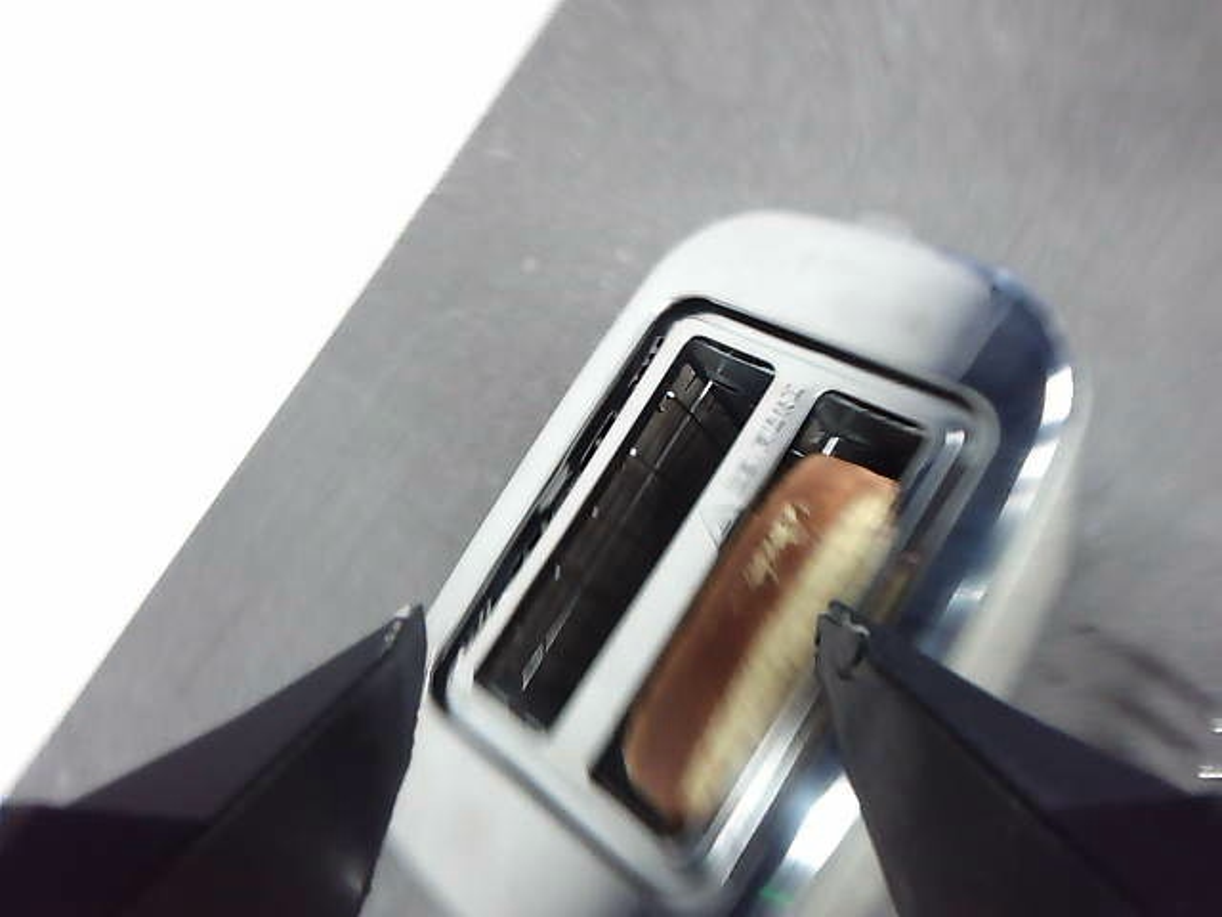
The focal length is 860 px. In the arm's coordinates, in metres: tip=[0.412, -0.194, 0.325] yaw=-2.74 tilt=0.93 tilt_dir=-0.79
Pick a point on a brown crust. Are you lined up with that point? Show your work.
Brown crust: at (736, 602)
Spot straight below the gripper: (947, 817)
Offset right in the image ≈ -0.012 m
Offset up in the image ≈ 0.032 m
Image right, in the arm's axes = (cos(yaw), sin(yaw)) = (cos(-2.74), sin(-2.74)) = (-0.920, -0.391)
Image up, in the arm's axes = (-sin(yaw), cos(yaw)) = (0.391, -0.920)
Move = offset right × image right + offset up × image up = -0.012 × (-0.920, -0.391) + 0.032 × (0.391, -0.920) = (0.024, -0.025) m
Target = tip + move = (0.412, -0.194) + (0.024, -0.025) = (0.436, -0.219) m
Length of the move = √(0.024² + (-0.025)²) = 0.035 m
Lined up (within 0.02 m)? 0.035 ≥ 0.02, so no
